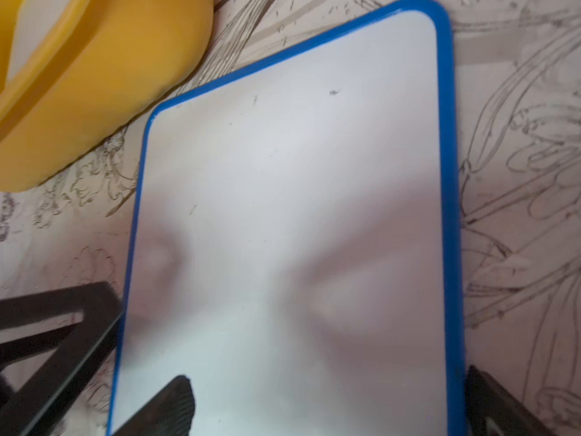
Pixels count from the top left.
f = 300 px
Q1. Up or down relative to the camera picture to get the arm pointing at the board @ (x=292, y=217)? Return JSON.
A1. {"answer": "up"}

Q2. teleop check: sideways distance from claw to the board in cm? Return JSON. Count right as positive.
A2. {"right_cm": -1.9}

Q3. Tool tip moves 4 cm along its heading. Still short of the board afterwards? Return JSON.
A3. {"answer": true}

